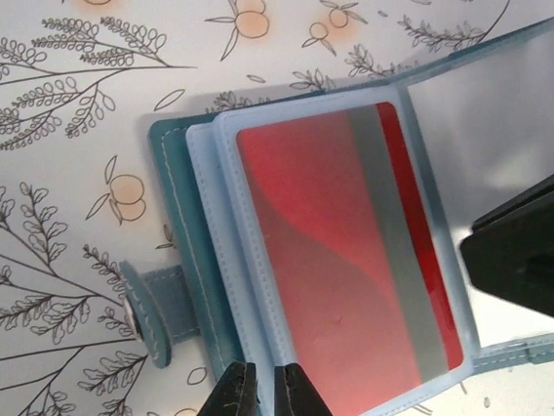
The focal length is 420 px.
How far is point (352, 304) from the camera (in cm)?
12.0
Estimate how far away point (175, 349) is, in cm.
12.2
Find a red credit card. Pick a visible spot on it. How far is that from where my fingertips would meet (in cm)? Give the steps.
Where the fingertips would meet: at (267, 386), depth ≈ 9.5 cm
Red credit card: at (331, 176), depth ≈ 12.1 cm
Forward = object depth - fingertip depth = 12.1 - 9.5 = 2.6 cm
Right of the fingertips ≈ 1.9 cm
Down from the fingertips ≈ -5.1 cm
Total distance = √(forward² + right² + down²) = √(2.6² + 1.9² + (-5.1)²) = 6.0 cm
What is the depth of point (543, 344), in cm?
14.8
